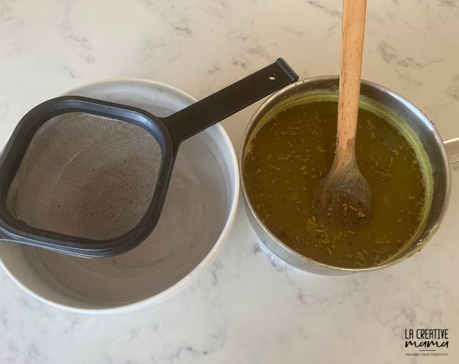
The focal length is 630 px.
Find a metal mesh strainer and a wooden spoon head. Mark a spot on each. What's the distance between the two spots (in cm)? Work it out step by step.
Metal mesh strainer: at (86, 177), depth ≈ 57.0 cm
Wooden spoon head: at (343, 196), depth ≈ 54.6 cm
Difference in the image plane ≈ 23.0 cm
Depth difference = 57.0 - 54.6 = 2.4 cm
Total distance = sqrt(difference in the image plane^2 + depth difference^2) = sqrt(23.0^2 + 2.4^2) = 23.1 cm
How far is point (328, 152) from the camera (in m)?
0.575
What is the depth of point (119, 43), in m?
0.639
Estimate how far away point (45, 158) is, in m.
0.543
